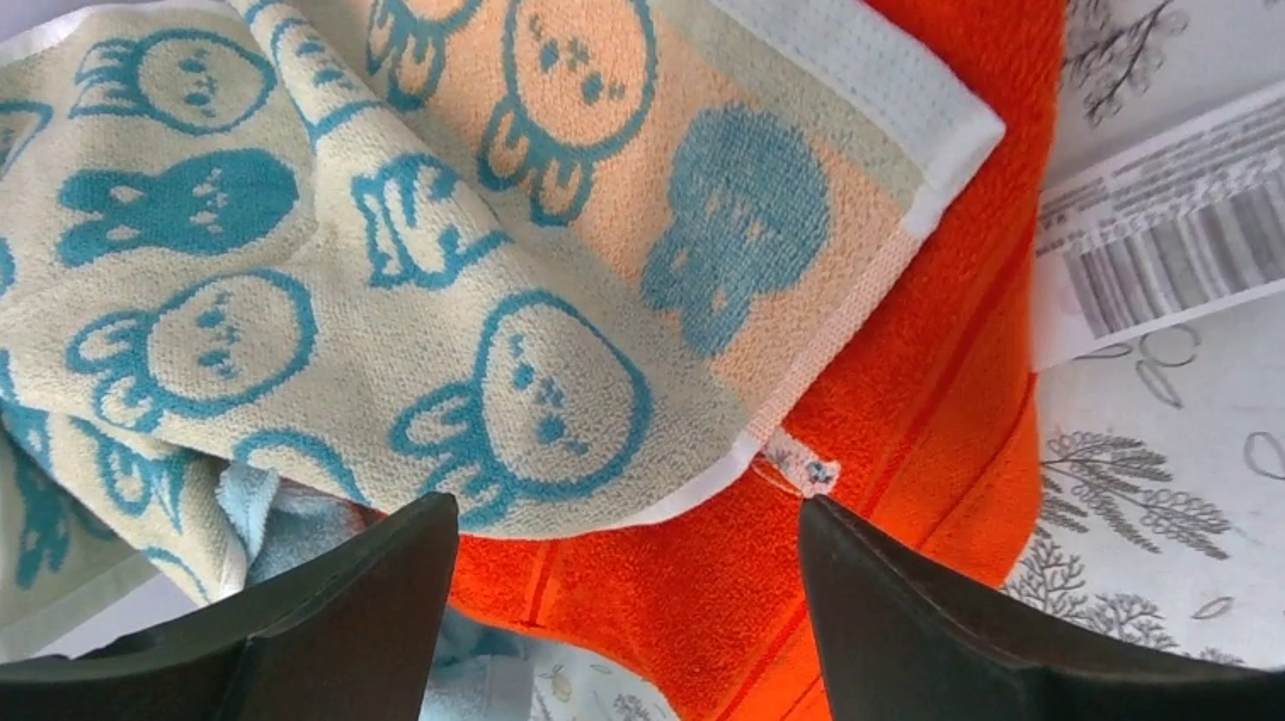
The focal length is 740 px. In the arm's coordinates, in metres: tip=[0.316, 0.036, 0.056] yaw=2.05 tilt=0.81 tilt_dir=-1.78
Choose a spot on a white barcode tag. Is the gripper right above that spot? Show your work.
White barcode tag: pixel (1200, 225)
Spot straight below the gripper: (725, 451)
Offset right in the image ≈ 0.079 m
Offset up in the image ≈ 0.059 m
Image right, in the arm's axes = (cos(yaw), sin(yaw)) = (cos(2.05), sin(2.05)) = (-0.461, 0.887)
Image up, in the arm's axes = (-sin(yaw), cos(yaw)) = (-0.887, -0.461)
Move = offset right × image right + offset up × image up = 0.079 × (-0.461, 0.887) + 0.059 × (-0.887, -0.461) = (-0.089, 0.043) m
New position = tip + move = (0.316, 0.036) + (-0.089, 0.043) = (0.227, 0.079) m
Length of the move = √((-0.089)² + 0.043²) = 0.099 m
Lined up (within 0.02 m)? 0.099 ≥ 0.02, so no
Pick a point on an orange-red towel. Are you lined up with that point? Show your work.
Orange-red towel: pixel (674, 596)
Spot straight below the gripper: (725, 451)
Offset right in the image ≈ -0.018 m
Offset up in the image ≈ -0.054 m
Image right, in the arm's axes = (cos(yaw), sin(yaw)) = (cos(2.05), sin(2.05)) = (-0.461, 0.887)
Image up, in the arm's axes = (-sin(yaw), cos(yaw)) = (-0.887, -0.461)
Move = offset right × image right + offset up × image up = -0.018 × (-0.461, 0.887) + (-0.054) × (-0.887, -0.461) = (0.056, 0.009) m
New position = tip + move = (0.316, 0.036) + (0.056, 0.009) = (0.372, 0.045) m
Length of the move = √(0.056² + 0.009²) = 0.057 m
Lined up (within 0.02 m)? 0.057 ≥ 0.02, so no
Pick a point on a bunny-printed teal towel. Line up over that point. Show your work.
Bunny-printed teal towel: pixel (394, 250)
Spot straight below the gripper: (725, 451)
Offset right in the image ≈ -0.097 m
Offset up in the image ≈ 0.039 m
Image right, in the arm's axes = (cos(yaw), sin(yaw)) = (cos(2.05), sin(2.05)) = (-0.461, 0.887)
Image up, in the arm's axes = (-sin(yaw), cos(yaw)) = (-0.887, -0.461)
Move = offset right × image right + offset up × image up = -0.097 × (-0.461, 0.887) + 0.039 × (-0.887, -0.461) = (0.010, -0.104) m
New position = tip + move = (0.316, 0.036) + (0.010, -0.104) = (0.326, -0.068) m
Length of the move = √(0.010² + (-0.104)²) = 0.104 m
Lined up before moving (within 0.02 m)? 0.104 ≥ 0.02, so no
